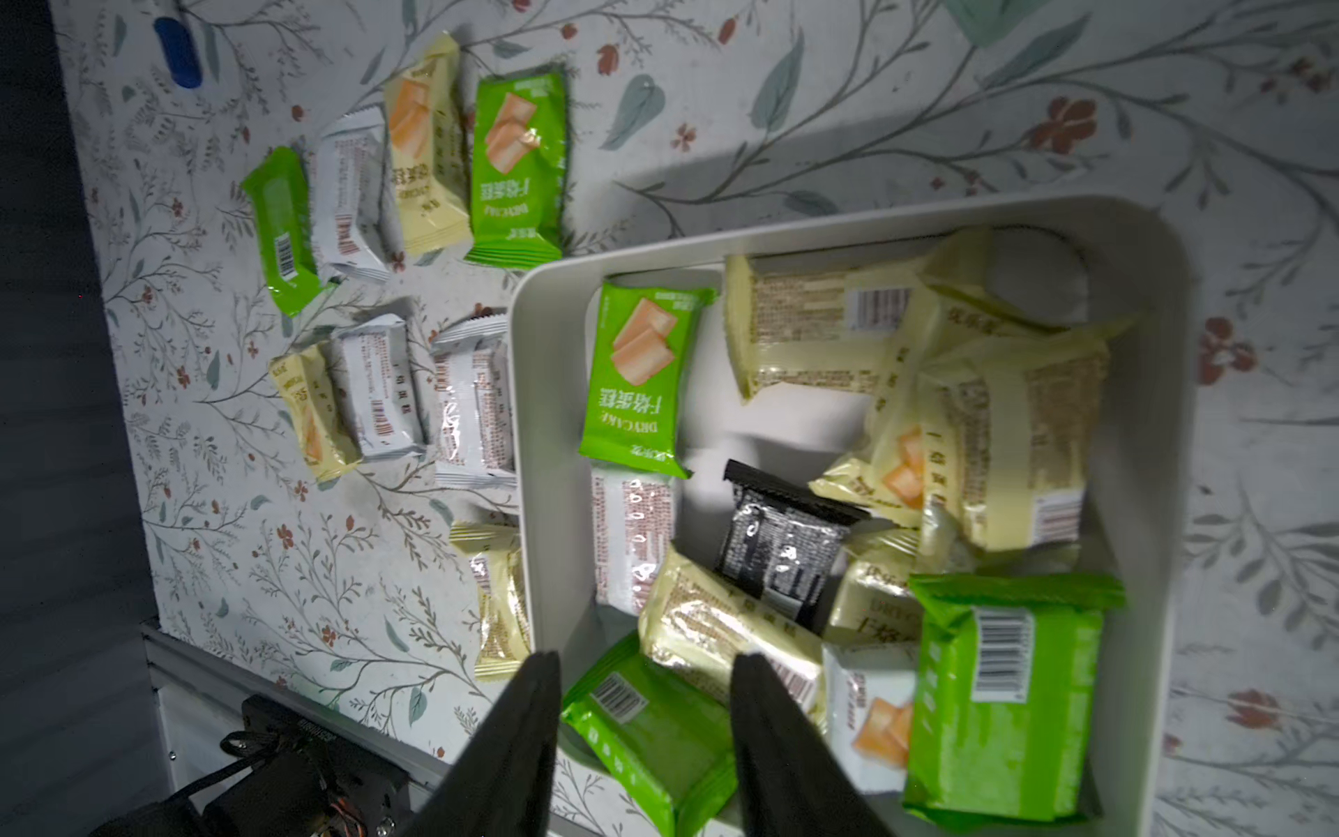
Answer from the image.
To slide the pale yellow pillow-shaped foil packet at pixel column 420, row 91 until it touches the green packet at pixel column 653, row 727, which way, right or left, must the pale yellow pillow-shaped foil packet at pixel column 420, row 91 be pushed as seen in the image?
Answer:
Right.
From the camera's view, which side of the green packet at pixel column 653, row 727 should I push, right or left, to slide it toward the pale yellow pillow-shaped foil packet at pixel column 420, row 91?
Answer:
Right.
